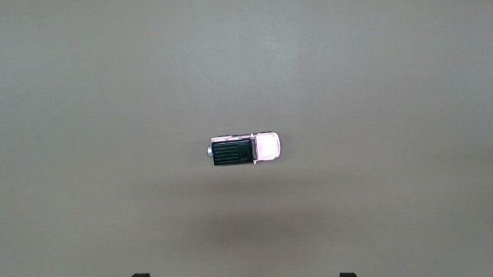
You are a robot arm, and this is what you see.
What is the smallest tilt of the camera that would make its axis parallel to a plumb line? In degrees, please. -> 7
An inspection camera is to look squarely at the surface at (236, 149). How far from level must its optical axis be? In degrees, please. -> 85
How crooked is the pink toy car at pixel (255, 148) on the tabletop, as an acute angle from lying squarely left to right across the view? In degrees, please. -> 4
